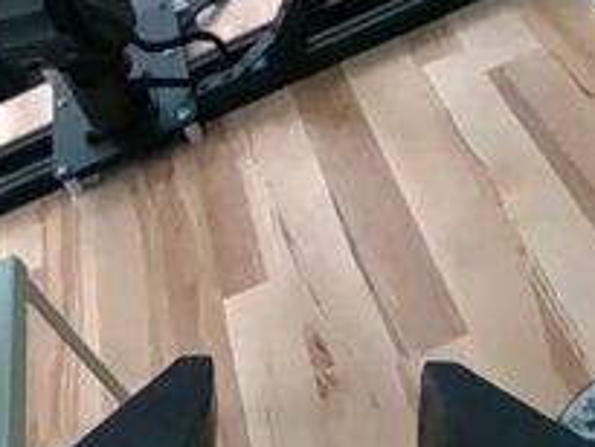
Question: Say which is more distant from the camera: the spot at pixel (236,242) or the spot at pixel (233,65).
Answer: spot at pixel (233,65)

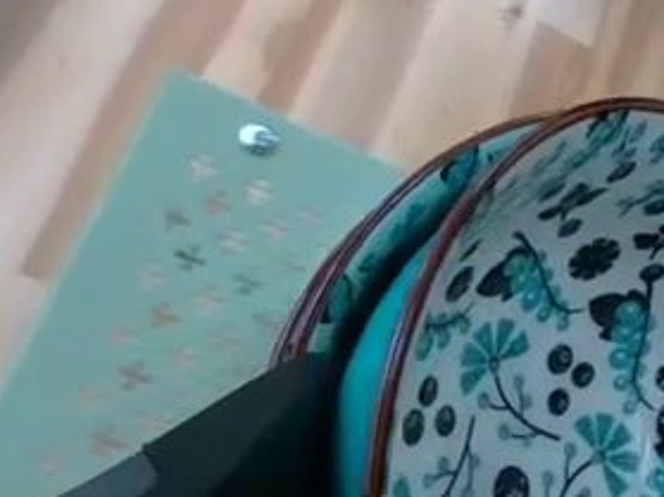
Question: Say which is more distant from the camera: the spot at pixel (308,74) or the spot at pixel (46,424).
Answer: spot at pixel (308,74)

